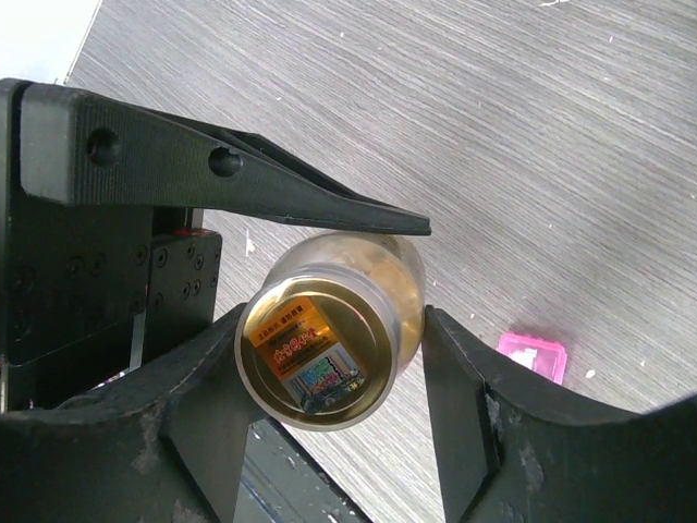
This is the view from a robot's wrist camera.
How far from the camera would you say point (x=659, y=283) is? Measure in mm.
277 millimetres.
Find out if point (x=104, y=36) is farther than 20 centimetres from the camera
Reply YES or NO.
YES.
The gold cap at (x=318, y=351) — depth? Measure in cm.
11.1 centimetres.
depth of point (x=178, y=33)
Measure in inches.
17.7 inches.
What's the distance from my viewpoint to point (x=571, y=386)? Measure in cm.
29.7 centimetres.
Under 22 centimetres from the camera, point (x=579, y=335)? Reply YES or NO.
NO.
